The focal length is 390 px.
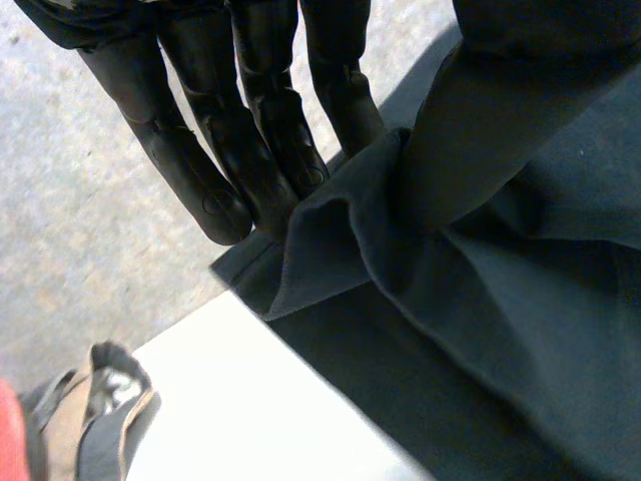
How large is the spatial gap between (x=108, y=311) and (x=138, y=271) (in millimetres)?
79

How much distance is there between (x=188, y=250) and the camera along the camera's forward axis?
2.215 ft

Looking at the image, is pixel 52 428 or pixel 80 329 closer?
pixel 52 428

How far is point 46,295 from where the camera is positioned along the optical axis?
582mm

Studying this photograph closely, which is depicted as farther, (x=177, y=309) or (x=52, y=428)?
(x=177, y=309)

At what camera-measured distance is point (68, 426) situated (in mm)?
403

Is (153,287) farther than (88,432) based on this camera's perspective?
Yes

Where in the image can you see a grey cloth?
[91,406]

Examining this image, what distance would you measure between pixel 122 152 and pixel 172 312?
0.278 meters

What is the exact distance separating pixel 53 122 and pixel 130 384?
1.215 ft

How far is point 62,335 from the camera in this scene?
606mm

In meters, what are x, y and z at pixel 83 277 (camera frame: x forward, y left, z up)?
(0.600, 0.366, -0.051)

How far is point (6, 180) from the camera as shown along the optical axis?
52.8 cm

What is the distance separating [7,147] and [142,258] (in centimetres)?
23.1

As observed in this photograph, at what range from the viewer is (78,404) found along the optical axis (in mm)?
423

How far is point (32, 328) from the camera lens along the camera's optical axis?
1.910 ft

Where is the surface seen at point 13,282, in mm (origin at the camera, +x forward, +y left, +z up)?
(558, 441, -55)

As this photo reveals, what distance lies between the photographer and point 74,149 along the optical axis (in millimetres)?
555
